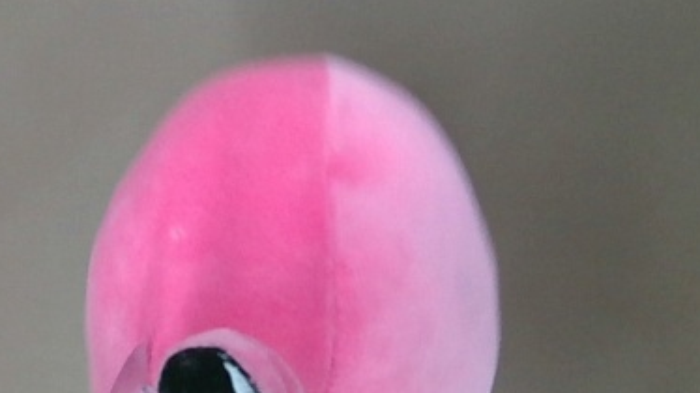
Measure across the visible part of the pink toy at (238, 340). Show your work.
True size ≈ 11.5 cm
Opposite edges: (92, 385), (493, 262)
Size in pixels = sqrt((493 - 92)^2 + (385 - 262)^2) = 419 px
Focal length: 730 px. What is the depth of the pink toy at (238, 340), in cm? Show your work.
Distance from the camera = focal length * true size / size in pixels = 730 * 11.5 / 419 = 20.0 cm
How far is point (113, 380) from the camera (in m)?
0.187
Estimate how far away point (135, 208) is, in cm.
19.1
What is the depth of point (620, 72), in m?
0.518
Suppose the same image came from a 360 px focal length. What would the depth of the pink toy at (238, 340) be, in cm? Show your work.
Distance from the camera = focal length * true size / size in pixels = 360 * 11.5 / 419 = 9.9 cm
